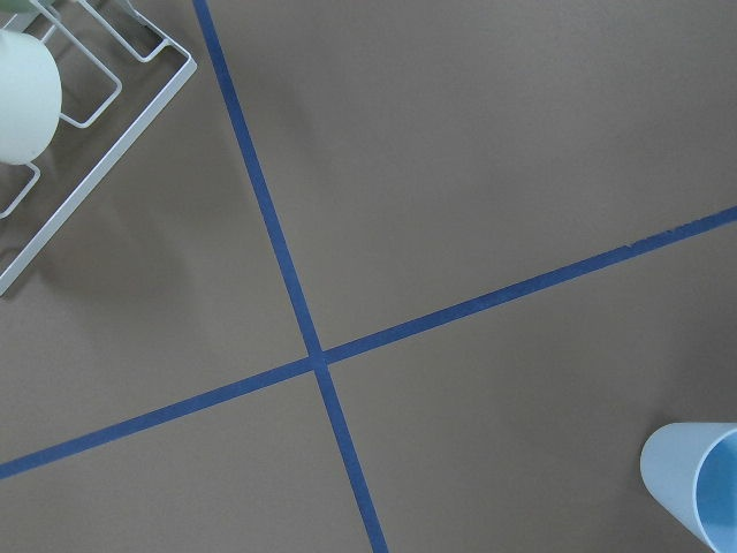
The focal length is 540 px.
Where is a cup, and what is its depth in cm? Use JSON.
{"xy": [689, 457], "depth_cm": 30.9}
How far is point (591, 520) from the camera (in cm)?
36.0
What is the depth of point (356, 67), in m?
0.400
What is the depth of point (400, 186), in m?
0.389
